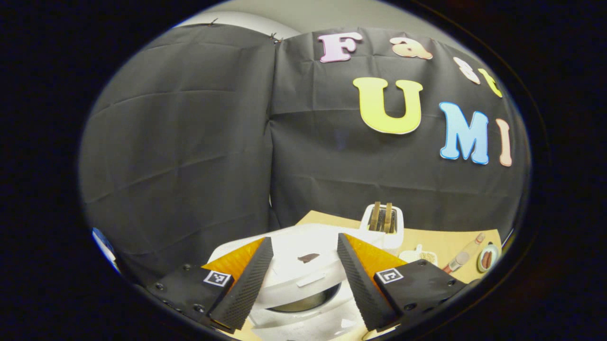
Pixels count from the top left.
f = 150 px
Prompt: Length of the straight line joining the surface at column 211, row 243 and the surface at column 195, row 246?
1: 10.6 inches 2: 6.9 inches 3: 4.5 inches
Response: 3

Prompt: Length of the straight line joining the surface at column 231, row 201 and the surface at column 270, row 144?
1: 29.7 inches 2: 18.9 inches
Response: 2

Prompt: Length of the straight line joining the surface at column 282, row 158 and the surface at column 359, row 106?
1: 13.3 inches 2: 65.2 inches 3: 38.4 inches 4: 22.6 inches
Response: 4

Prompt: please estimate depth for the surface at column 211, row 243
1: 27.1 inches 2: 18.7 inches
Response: 1

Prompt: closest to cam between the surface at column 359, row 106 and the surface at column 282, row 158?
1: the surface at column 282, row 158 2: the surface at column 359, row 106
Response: 2

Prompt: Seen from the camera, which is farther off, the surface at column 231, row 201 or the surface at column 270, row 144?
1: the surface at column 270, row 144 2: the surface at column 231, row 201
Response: 1

